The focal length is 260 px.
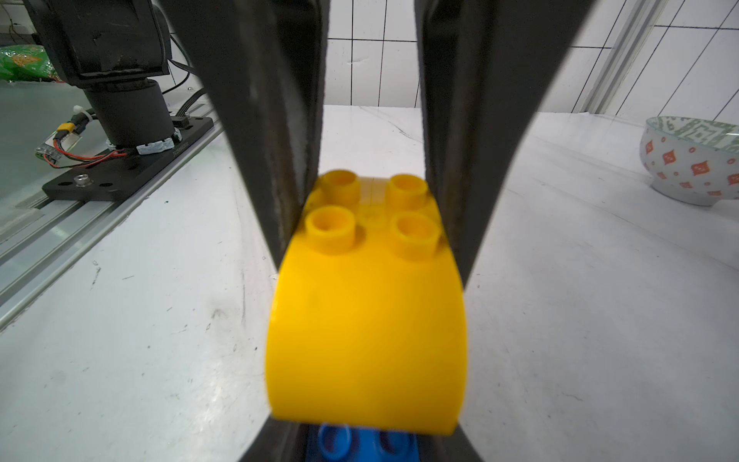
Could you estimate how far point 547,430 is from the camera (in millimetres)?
111

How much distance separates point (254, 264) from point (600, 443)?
0.195 m

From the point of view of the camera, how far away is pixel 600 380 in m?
0.127

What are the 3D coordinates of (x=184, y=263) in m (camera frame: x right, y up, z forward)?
(-0.118, -0.021, 0.175)

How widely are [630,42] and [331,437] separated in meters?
0.757

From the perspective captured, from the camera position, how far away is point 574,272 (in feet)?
0.594

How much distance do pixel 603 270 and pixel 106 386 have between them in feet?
0.981

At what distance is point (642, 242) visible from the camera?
0.210m

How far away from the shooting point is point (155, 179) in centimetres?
25.5

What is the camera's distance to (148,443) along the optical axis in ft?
0.336

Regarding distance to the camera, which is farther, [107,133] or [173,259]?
[107,133]

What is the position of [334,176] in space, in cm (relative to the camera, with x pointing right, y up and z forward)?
(-0.7, 1.4, 7.0)

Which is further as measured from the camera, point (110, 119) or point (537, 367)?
point (110, 119)

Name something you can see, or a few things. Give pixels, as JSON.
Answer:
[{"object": "yellow brick", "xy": [368, 340]}, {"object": "blue brick", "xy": [359, 444]}, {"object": "patterned bowl", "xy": [692, 160]}]

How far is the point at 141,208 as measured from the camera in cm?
22.0

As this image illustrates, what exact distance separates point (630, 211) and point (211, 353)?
1.172ft

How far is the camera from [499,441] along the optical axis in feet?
0.352

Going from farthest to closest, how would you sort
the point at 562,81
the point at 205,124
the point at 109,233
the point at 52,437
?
the point at 562,81, the point at 205,124, the point at 109,233, the point at 52,437
